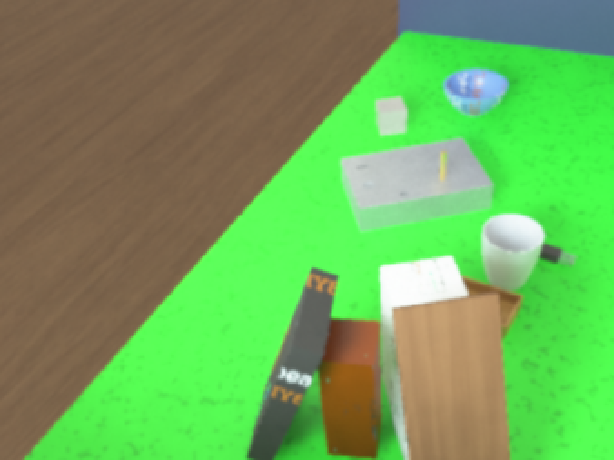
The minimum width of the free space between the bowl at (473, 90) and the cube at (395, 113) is 6 cm.
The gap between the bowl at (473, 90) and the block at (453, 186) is 8 cm.
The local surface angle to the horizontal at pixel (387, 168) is 0°.
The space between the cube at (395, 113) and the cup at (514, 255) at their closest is 27 cm.
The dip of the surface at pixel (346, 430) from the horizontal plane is 90°.
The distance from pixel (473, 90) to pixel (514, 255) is 39 cm.
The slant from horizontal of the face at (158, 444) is 0°.
